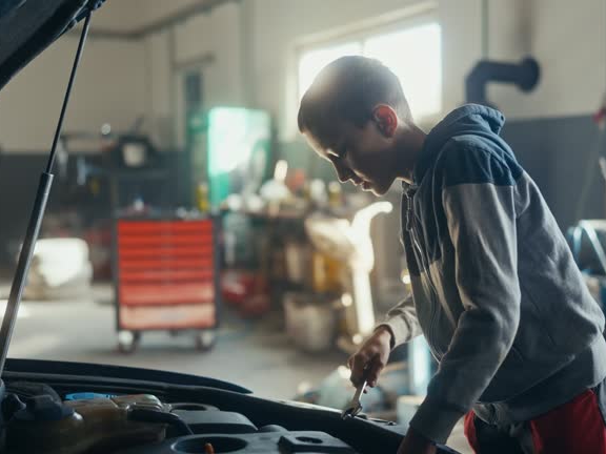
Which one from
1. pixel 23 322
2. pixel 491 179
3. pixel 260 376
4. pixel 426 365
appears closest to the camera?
pixel 491 179

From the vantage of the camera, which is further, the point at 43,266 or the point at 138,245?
the point at 43,266

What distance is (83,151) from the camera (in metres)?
10.1

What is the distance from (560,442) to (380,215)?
4.16m

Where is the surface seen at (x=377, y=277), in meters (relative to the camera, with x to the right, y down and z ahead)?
(0.52, 0.36, 5.09)

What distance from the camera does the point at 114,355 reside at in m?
4.76

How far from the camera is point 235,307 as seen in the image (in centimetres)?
627

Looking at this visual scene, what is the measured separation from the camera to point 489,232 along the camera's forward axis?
941 millimetres

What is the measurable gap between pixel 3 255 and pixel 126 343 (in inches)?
218

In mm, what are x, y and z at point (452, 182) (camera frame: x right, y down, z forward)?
(199, -59, 964)

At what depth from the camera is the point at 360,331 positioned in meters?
4.31

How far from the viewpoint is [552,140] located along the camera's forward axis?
14.3ft

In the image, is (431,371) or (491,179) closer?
(491,179)

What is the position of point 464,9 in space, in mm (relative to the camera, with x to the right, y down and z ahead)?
(1071, -1441, 4816)

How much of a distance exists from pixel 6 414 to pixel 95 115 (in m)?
9.52

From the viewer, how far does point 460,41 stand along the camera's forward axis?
4.87 meters

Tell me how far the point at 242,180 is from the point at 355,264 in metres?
3.19

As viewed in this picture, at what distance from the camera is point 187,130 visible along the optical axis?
855cm

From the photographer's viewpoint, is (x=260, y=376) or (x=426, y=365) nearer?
(x=426, y=365)

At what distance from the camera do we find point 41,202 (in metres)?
1.14

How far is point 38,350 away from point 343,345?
2.01 meters

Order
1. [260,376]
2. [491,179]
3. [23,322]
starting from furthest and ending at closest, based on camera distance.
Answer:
1. [23,322]
2. [260,376]
3. [491,179]

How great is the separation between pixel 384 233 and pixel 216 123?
220cm
